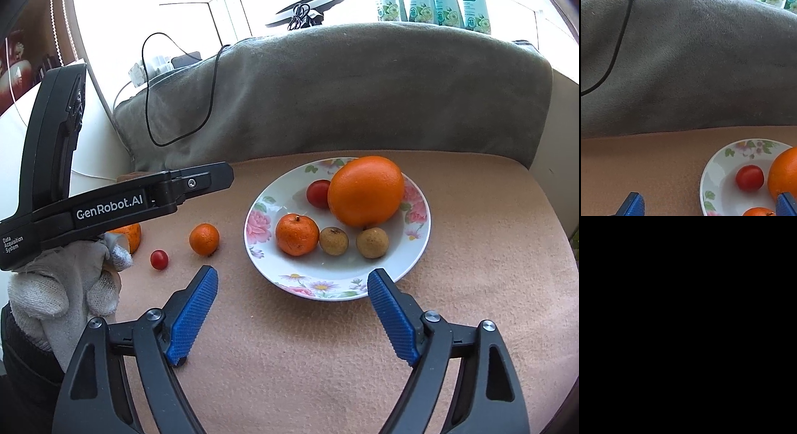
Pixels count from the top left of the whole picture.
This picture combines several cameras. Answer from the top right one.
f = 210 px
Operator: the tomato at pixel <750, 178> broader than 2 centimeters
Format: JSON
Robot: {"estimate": true}
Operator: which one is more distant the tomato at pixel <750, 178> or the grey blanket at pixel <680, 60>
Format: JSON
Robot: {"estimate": "tomato"}
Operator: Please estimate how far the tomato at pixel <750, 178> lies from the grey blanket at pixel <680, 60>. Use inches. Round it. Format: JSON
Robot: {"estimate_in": 6}
